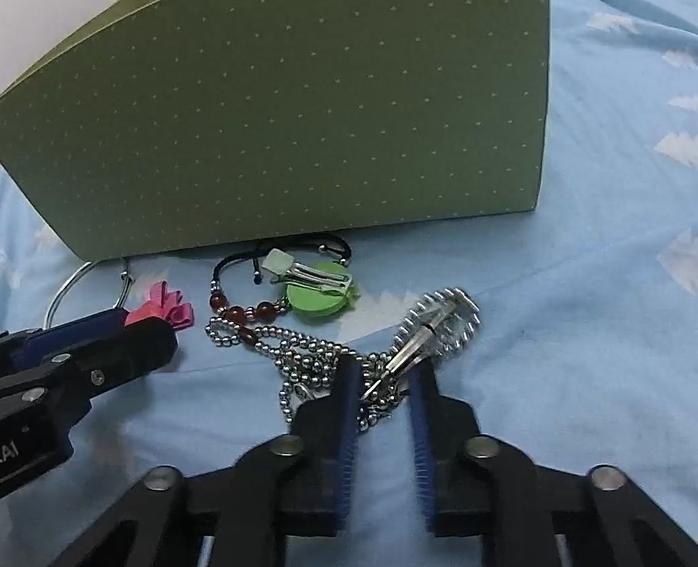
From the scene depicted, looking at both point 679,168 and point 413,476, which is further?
point 679,168

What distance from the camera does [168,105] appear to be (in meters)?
0.121

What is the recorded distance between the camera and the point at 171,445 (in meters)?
0.123

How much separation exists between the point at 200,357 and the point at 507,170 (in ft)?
0.430

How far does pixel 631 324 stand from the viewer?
0.348 feet

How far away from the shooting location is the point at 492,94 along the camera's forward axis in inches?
4.25

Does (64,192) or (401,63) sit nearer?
(401,63)

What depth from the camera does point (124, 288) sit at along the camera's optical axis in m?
0.183

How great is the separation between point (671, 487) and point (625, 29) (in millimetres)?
291

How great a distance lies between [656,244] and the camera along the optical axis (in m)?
0.117

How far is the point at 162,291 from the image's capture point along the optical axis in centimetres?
16.5

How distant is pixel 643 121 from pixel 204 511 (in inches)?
9.25

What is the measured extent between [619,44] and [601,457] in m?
0.272

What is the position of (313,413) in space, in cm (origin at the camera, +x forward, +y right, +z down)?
(9.5, -0.9, 3.1)

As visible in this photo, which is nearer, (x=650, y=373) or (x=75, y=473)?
(x=650, y=373)

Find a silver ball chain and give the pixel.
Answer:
(316, 357)

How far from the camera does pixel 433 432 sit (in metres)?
0.086

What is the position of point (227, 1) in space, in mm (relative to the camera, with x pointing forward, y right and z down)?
(92, -36, -78)
